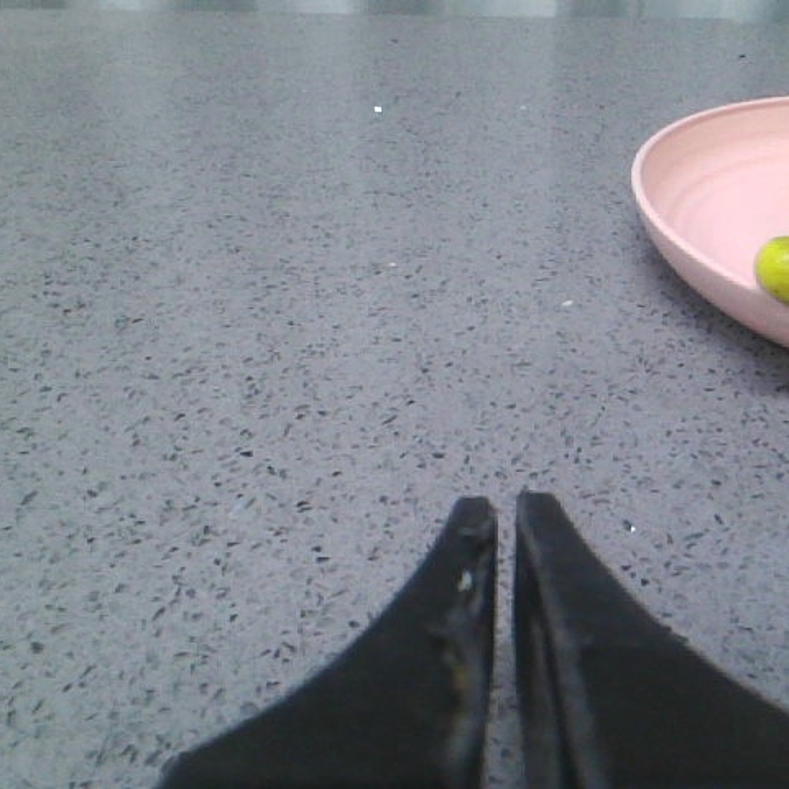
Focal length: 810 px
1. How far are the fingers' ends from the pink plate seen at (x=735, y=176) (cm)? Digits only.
24.8
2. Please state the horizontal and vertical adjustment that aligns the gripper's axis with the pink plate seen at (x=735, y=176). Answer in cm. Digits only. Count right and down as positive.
9.5, -2.8
